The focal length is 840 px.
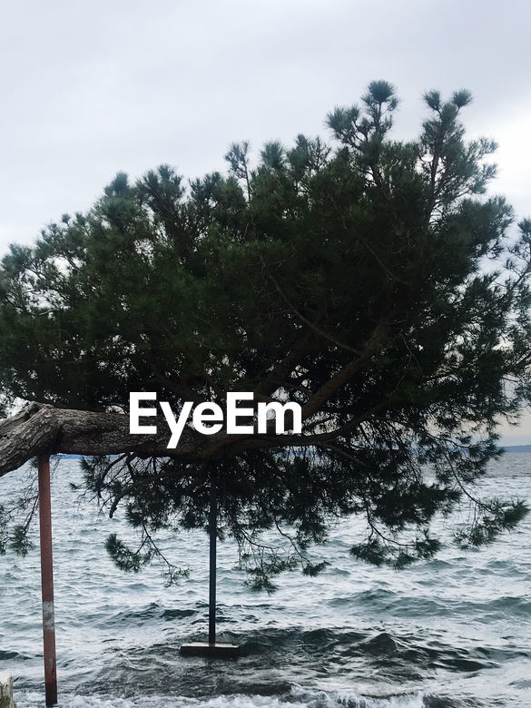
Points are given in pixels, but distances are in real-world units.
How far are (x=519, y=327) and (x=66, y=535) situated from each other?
42413 millimetres

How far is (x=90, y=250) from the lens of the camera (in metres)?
13.5

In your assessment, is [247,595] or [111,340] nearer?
[111,340]

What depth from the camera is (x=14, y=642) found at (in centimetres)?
1897

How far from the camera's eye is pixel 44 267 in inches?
599

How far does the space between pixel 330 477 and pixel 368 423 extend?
1.28m

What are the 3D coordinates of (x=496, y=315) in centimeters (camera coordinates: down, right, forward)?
(-57, 347, 1296)

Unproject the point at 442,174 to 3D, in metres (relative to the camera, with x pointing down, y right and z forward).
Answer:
(-2.53, 2.50, 12.30)

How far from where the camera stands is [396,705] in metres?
13.3

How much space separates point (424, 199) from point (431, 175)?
63cm

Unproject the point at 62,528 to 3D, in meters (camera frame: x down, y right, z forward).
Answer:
(12.27, -14.30, 57.72)

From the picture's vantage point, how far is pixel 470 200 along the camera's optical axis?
12.7 meters

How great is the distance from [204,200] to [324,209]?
3.67m

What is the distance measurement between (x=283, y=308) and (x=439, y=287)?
7.44ft

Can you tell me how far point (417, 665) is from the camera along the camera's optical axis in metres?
16.5

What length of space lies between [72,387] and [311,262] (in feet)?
14.0

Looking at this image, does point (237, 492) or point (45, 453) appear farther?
point (237, 492)

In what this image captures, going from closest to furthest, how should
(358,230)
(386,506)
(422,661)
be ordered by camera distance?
1. (358,230)
2. (386,506)
3. (422,661)

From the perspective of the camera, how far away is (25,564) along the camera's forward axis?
122 ft

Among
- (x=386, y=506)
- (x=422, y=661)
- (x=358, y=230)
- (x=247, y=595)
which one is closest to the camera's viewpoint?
(x=358, y=230)

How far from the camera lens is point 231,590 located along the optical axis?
27.5m

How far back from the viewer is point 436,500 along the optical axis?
13.7m

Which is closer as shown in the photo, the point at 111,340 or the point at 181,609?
the point at 111,340
